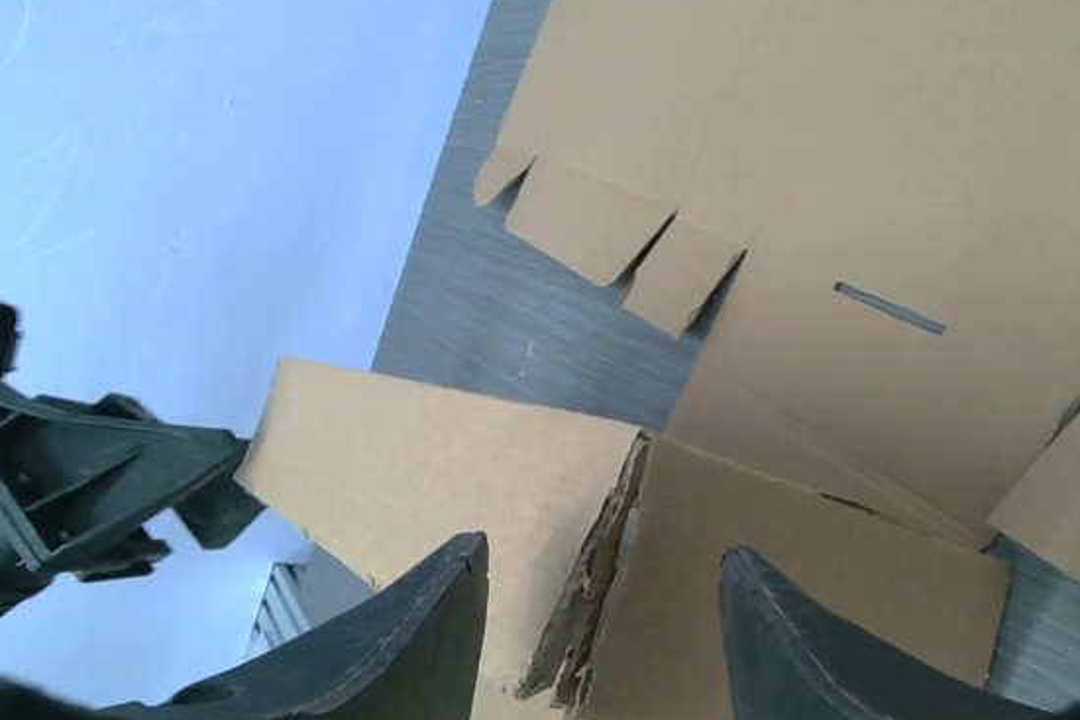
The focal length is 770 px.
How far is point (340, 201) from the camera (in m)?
0.704
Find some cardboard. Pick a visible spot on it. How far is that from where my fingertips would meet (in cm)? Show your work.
Where the fingertips would meet: at (601, 553), depth ≈ 14.9 cm
Cardboard: at (609, 520), depth ≈ 15.3 cm
Forward = object depth − fingertip depth = 15.3 − 14.9 = 0.4 cm
Right of the fingertips ≈ 0.2 cm
Down from the fingertips ≈ -0.6 cm
Total distance = √(forward² + right² + down²) = √(0.4² + 0.2² + (-0.6)²) = 0.7 cm
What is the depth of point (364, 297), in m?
0.750
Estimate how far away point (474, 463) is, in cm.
19.8
